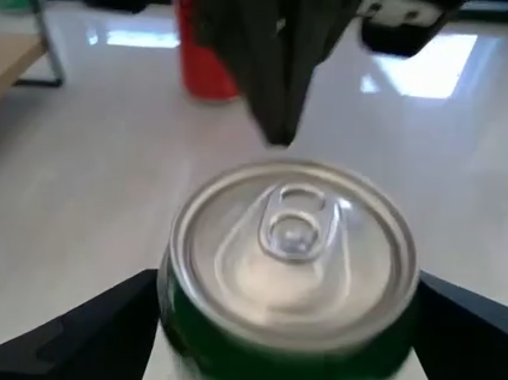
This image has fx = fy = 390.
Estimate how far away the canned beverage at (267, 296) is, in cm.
8.2
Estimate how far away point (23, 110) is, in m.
0.343
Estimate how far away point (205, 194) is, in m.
0.089
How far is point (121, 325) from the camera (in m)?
0.082
